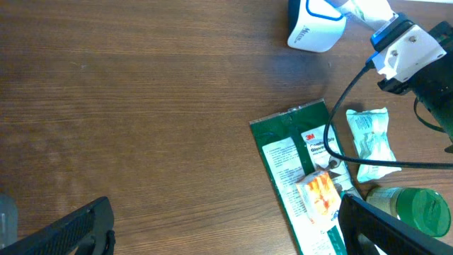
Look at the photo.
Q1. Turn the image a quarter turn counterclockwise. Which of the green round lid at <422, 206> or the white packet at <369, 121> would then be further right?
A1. the green round lid

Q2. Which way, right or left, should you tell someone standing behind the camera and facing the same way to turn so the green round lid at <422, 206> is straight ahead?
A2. right

